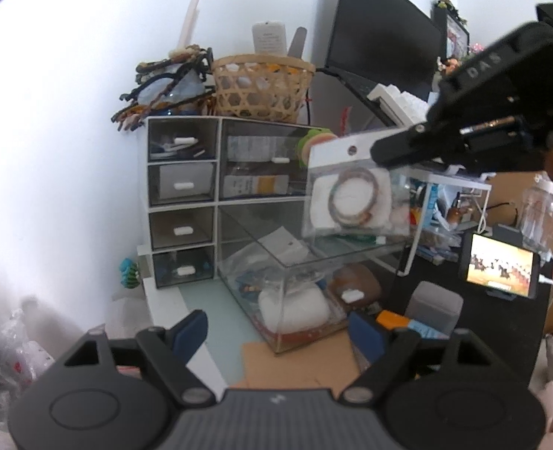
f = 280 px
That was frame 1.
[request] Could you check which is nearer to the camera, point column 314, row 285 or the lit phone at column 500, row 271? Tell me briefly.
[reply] I'd say point column 314, row 285.
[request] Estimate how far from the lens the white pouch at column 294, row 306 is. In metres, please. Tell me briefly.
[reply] Depth: 0.223 metres.
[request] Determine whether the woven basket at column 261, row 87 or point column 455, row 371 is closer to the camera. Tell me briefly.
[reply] Closer: point column 455, row 371
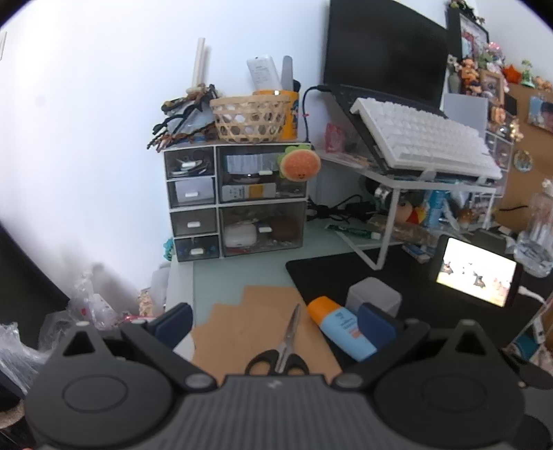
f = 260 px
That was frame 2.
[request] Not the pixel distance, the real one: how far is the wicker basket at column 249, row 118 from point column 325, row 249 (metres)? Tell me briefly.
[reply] Best guess: 0.266 metres.
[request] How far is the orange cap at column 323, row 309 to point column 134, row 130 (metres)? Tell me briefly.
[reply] They're about 0.477 metres apart.
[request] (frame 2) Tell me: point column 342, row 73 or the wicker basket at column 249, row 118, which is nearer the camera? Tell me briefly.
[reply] The wicker basket at column 249, row 118.
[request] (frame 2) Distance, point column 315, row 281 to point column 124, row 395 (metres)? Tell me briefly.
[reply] 0.342 metres or so.
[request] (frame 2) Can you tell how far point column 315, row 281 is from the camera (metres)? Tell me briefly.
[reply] I'd say 0.375 metres.
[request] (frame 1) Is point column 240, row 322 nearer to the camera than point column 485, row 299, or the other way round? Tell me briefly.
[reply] Point column 240, row 322 is closest.
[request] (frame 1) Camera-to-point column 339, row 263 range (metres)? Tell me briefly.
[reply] It's about 0.214 metres away.
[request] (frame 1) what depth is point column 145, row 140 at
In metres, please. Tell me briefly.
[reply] I'd estimate 0.234 metres.
